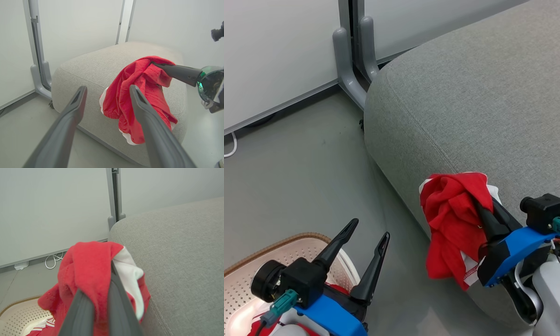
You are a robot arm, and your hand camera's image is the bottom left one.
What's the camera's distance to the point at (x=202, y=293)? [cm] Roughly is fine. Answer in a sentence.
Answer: Measured from the camera, the point at (x=202, y=293) is 20 cm away.
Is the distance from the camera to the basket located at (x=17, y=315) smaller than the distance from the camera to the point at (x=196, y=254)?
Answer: no
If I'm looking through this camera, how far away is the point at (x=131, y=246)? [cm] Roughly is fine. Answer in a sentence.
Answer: Along the camera's viewing axis, the point at (x=131, y=246) is 33 cm out.
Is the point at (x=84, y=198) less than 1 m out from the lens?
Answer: yes
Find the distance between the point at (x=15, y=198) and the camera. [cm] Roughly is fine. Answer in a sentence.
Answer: The distance between the lens and the point at (x=15, y=198) is 54 cm.
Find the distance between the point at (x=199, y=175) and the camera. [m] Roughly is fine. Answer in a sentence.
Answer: The point at (x=199, y=175) appears at a camera distance of 0.73 m.
